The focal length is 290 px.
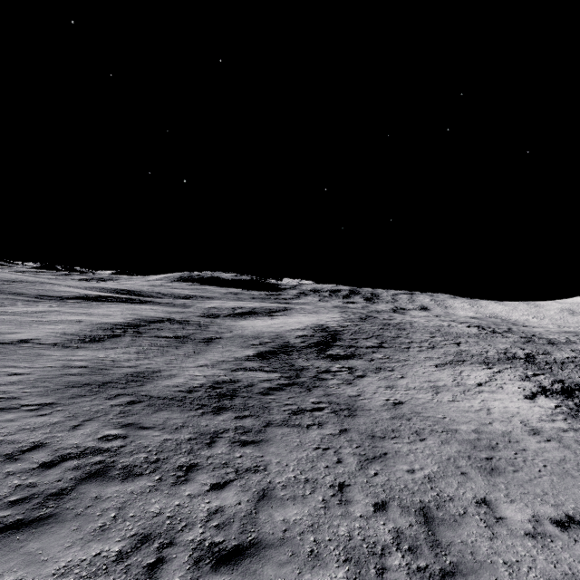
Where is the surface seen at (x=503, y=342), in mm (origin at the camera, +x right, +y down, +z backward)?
(26425, 6452, -35906)

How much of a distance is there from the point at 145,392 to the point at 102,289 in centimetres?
6874

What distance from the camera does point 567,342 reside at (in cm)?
3912

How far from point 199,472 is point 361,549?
423 cm

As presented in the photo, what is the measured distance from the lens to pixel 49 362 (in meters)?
14.5

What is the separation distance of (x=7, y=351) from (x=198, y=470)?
1472 centimetres

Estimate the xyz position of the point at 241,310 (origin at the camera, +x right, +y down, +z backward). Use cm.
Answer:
(-842, 354, -5038)

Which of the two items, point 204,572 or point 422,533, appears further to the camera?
point 422,533

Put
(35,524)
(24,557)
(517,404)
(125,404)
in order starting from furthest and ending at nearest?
(517,404), (125,404), (35,524), (24,557)

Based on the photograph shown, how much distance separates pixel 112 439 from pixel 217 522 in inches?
174

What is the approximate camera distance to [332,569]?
545 centimetres

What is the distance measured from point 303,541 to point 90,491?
478 cm

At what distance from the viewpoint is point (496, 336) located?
1569 inches

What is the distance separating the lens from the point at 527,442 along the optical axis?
1238cm

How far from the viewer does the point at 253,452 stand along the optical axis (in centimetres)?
898

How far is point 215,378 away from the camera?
1576 centimetres

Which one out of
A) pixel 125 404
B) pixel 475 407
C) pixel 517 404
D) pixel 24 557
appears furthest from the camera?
pixel 517 404

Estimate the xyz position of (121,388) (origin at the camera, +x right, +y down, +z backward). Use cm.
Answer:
(-723, 423, -1247)

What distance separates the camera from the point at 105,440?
8.39m

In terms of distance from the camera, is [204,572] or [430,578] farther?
[430,578]

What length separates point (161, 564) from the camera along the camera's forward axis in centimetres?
506

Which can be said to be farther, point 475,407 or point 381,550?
point 475,407

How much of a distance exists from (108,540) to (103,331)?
20.8 m
